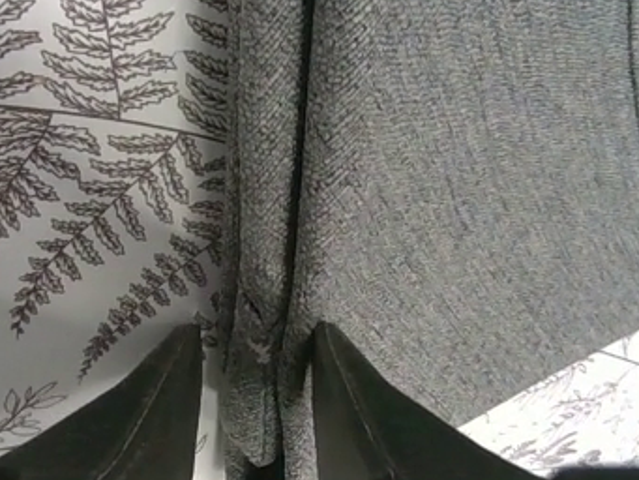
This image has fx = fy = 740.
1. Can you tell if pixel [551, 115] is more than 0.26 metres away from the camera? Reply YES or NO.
NO
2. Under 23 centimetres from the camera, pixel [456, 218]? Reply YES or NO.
YES
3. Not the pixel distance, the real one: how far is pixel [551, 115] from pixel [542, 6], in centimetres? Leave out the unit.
3.0
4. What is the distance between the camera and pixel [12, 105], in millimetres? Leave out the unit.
107
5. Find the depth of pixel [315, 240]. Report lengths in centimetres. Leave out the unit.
13.8
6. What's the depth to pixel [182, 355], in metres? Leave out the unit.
0.121
